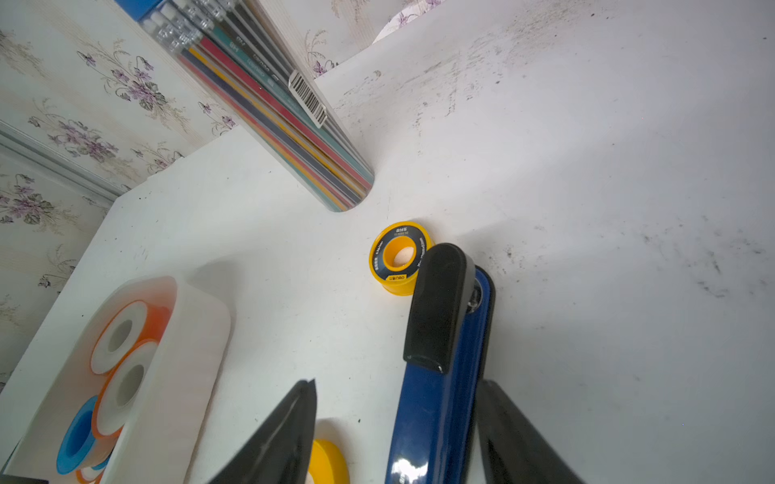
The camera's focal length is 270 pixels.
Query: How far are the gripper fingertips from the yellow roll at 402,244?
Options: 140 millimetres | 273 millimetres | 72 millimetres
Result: 140 millimetres
